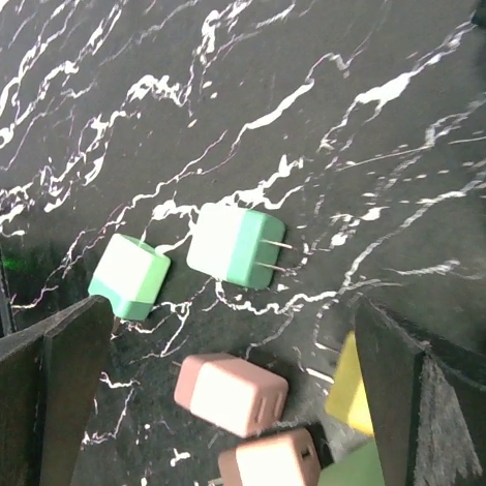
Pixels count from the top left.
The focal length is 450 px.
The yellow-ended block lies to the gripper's right.
